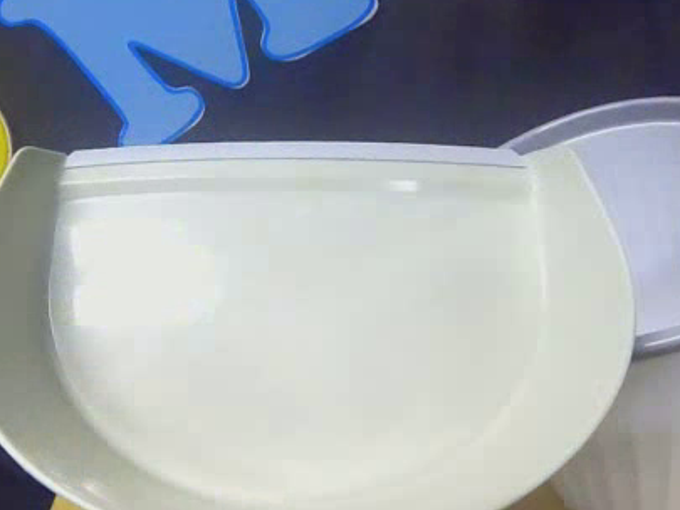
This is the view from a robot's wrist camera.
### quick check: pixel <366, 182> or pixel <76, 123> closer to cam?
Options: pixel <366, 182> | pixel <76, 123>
pixel <366, 182>

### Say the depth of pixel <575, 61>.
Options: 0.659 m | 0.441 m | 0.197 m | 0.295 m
0.659 m

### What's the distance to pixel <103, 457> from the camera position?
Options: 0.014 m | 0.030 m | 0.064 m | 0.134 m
0.134 m

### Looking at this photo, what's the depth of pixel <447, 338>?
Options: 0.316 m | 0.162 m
0.162 m

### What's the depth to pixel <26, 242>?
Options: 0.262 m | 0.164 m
0.164 m

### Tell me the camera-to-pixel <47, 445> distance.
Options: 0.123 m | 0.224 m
0.123 m

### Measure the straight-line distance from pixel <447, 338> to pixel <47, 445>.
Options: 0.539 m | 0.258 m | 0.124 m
0.124 m

